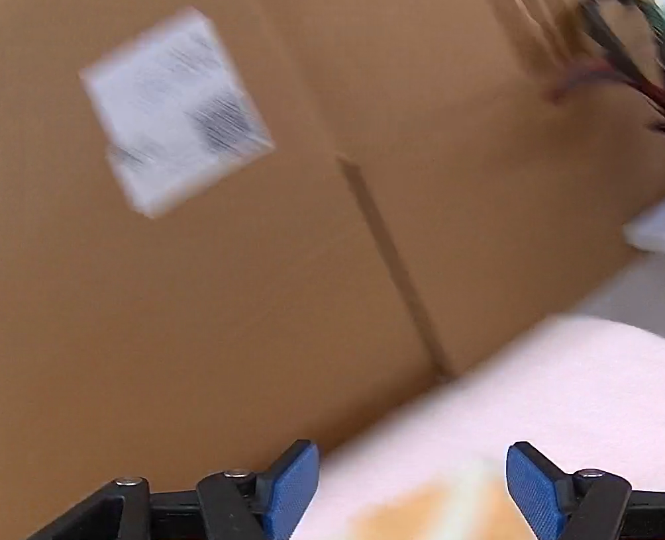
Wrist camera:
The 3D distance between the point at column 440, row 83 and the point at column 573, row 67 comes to 114 mm.
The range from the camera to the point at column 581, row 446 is 165 mm.
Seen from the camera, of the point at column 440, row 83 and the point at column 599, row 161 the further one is the point at column 599, row 161.
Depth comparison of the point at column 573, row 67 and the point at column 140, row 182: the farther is the point at column 573, row 67.
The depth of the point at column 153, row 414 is 261 mm.
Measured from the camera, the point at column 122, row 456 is 259 mm away.
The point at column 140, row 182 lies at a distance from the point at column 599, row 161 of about 298 mm.
